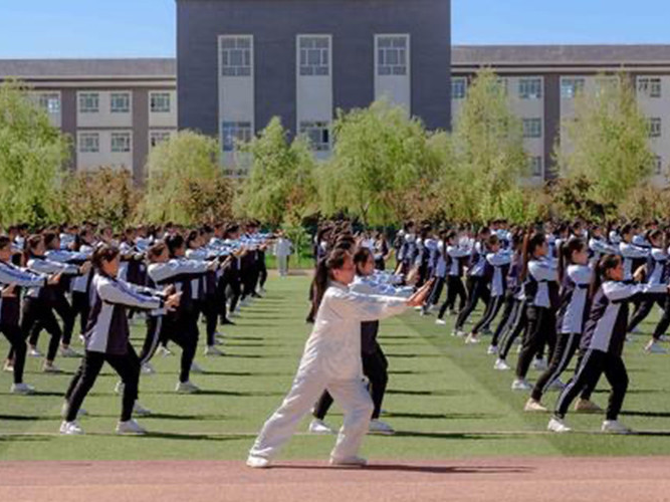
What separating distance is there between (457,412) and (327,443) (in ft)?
8.87

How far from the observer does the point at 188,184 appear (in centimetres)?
6887

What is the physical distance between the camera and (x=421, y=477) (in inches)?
449

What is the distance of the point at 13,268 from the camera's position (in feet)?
58.0

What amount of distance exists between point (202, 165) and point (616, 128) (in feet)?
72.7

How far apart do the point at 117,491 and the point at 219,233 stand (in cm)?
2166

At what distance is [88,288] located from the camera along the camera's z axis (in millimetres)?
24043

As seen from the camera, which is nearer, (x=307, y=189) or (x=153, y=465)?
(x=153, y=465)

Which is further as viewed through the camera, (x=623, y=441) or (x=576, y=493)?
(x=623, y=441)

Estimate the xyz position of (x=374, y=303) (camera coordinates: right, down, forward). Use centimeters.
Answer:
(31, 42, 1170)

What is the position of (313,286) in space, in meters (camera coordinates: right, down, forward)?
(-0.18, 0.31, 12.75)

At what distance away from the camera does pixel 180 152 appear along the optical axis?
235ft

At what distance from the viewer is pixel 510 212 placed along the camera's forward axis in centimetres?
7232

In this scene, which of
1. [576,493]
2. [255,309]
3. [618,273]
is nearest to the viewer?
[576,493]

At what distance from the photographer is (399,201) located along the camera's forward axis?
68.1m

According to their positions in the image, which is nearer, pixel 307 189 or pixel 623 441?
pixel 623 441

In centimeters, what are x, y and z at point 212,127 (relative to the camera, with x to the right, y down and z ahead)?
(-633, -641, 7656)

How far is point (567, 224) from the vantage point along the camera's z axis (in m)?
33.0

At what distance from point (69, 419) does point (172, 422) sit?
1374mm

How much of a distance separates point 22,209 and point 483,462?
186ft

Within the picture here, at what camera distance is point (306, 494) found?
34.6 ft

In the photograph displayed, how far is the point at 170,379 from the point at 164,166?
5324 centimetres

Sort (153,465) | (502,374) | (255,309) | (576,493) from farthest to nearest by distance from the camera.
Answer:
(255,309), (502,374), (153,465), (576,493)
